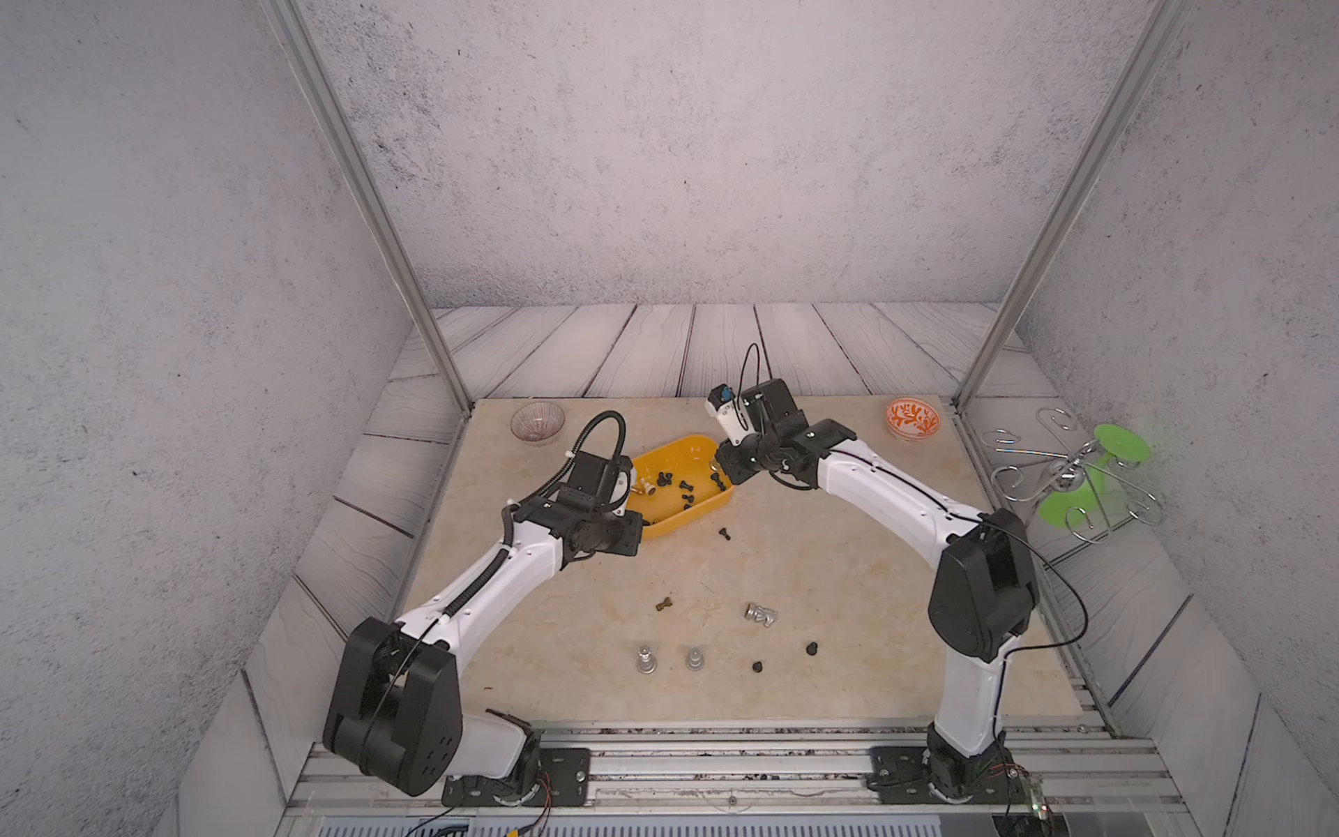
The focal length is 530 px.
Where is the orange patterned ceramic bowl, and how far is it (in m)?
(913, 420), 1.163 m
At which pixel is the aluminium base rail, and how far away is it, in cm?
(708, 778), 75.7 cm
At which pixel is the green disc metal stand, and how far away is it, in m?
(1076, 485), 0.748 m
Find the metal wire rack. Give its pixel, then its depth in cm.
(1061, 465), 75.4 cm
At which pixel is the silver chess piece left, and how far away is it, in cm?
(646, 665), 83.7 cm
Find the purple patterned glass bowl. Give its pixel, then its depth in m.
(537, 420), 1.167 m
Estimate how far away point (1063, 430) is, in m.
0.79
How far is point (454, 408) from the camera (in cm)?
124.5
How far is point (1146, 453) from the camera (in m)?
0.77
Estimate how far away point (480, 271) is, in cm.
102.6
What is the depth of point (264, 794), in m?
0.70
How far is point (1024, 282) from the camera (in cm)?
101.2
